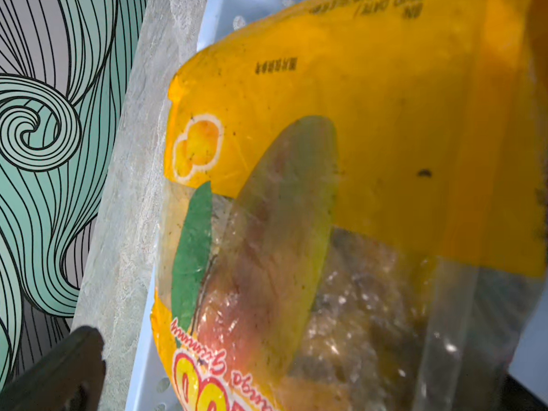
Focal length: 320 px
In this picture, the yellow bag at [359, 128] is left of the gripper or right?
Right.
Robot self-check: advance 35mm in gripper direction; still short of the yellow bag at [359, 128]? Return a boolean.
False
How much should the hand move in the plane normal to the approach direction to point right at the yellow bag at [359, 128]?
26mm right, then 69mm up.
